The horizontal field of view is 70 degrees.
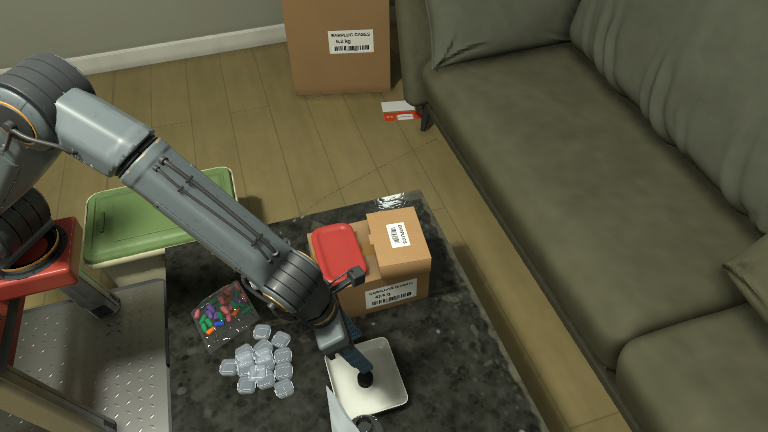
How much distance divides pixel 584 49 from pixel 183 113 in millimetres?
1769

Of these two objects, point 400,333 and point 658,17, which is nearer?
point 400,333

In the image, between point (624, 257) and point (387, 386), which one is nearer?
point (387, 386)

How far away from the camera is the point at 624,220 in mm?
1504

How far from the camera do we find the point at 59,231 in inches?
45.03

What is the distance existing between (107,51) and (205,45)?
480 mm

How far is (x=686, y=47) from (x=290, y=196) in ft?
4.659

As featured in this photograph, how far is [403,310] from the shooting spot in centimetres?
126.5

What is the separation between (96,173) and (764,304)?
2.326 m

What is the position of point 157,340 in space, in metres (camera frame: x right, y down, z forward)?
(-0.615, 0.338, 1.488)

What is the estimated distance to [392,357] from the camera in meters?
1.159

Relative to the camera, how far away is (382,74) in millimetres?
2586

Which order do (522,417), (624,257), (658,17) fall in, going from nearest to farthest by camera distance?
(522,417), (624,257), (658,17)

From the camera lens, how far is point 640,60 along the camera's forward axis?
1.725 m

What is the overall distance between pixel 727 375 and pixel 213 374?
1098 mm

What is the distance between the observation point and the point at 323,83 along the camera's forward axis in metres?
2.607

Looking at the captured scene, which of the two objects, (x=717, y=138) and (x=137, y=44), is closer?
(x=717, y=138)

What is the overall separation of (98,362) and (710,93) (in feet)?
5.866

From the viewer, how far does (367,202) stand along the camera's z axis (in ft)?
4.979

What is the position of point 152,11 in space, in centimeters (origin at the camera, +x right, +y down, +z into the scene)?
(-115.1, -101.7, 272.6)

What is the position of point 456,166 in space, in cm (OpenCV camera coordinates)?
(29.9, -20.4, 225.9)

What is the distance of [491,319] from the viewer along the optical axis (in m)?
1.736

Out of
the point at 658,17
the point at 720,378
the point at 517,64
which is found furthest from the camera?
the point at 517,64
